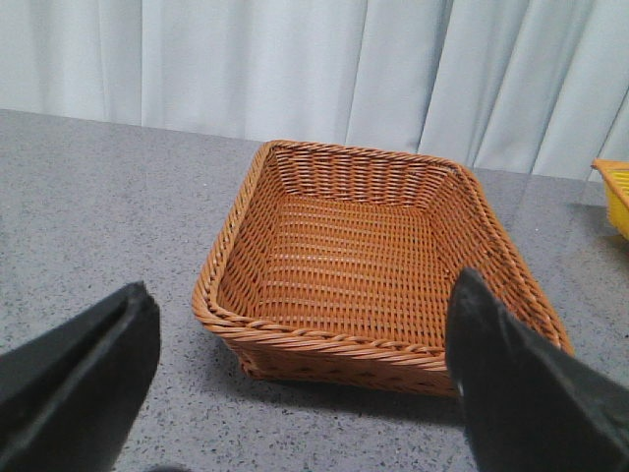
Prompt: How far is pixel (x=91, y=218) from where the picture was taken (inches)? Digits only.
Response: 19.3

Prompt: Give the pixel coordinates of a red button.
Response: Not in view

